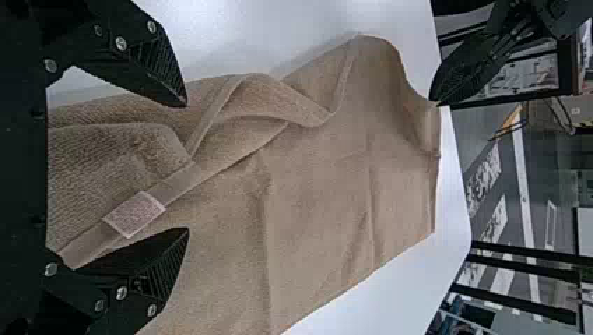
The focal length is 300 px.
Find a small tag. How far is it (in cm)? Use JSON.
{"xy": [140, 210], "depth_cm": 22.3}
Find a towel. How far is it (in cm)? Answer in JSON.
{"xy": [288, 166], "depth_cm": 32.8}
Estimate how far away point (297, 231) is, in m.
0.334
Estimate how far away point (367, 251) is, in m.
0.424
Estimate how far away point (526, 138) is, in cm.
490.5
